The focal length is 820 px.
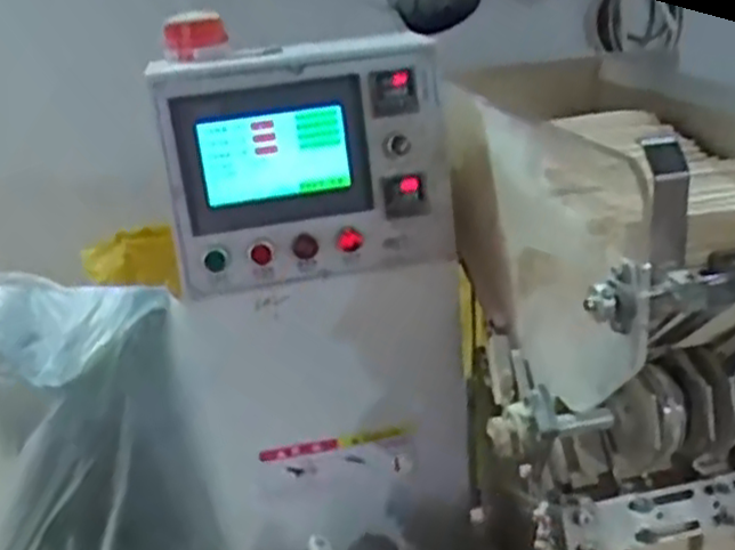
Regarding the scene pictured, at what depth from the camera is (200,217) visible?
0.875 metres

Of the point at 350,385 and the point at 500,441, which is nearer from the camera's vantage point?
the point at 500,441

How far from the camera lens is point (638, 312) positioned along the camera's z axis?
24.80 inches

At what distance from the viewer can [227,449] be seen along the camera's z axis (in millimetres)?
1044

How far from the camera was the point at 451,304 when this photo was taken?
929 mm

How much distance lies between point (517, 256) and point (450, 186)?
11.1cm

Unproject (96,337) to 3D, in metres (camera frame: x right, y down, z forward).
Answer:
(-0.373, 0.086, 1.122)

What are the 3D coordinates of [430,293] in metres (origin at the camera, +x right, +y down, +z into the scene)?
(0.072, 0.021, 0.925)

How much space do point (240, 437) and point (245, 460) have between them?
0.032m

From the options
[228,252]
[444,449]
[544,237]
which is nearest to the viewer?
[544,237]

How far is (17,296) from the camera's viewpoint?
1139 mm

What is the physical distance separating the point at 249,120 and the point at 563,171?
32.9 cm

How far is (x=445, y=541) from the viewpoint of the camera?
1.075 metres

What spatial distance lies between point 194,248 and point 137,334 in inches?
11.70

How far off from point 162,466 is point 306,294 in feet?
1.201

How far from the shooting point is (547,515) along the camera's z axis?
0.826 metres

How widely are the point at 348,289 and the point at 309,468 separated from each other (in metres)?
0.250

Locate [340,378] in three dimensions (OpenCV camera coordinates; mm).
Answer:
(-31, 121, 955)

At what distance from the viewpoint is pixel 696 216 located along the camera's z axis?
0.645m

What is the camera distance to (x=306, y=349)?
944 mm

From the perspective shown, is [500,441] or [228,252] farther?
[228,252]

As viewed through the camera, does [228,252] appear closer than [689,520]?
No

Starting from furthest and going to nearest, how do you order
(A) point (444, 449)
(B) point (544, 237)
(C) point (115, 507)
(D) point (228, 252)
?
(C) point (115, 507) > (A) point (444, 449) > (D) point (228, 252) > (B) point (544, 237)
